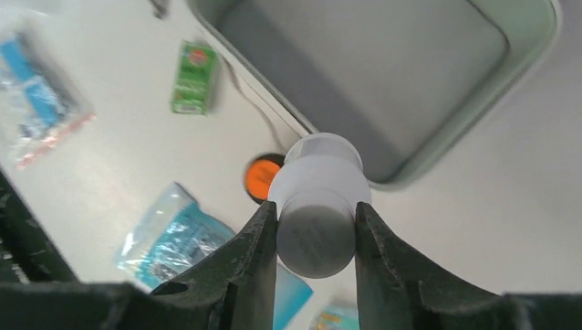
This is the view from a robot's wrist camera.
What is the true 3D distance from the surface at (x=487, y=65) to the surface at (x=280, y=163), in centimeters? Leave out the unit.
23.5

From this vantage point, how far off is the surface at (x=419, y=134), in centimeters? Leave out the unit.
37.9

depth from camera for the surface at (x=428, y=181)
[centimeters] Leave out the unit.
37.7

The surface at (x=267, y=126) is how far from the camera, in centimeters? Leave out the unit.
39.2

